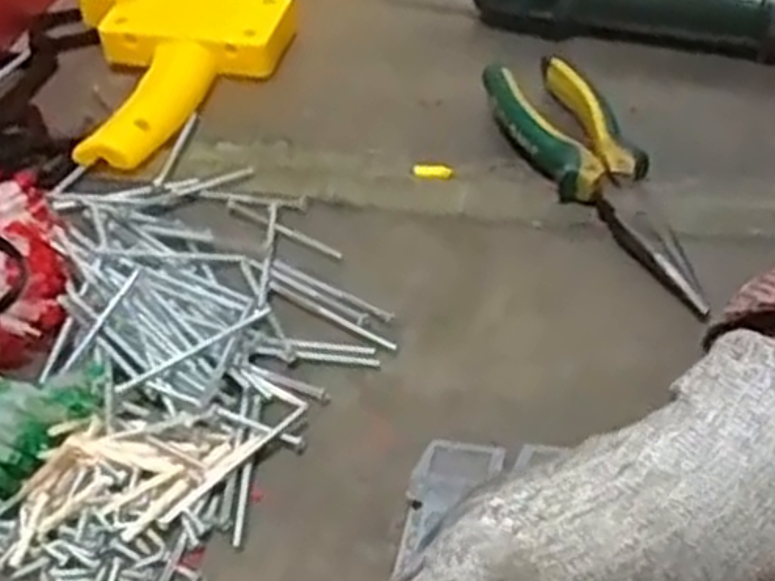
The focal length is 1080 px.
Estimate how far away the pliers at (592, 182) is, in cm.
53.2
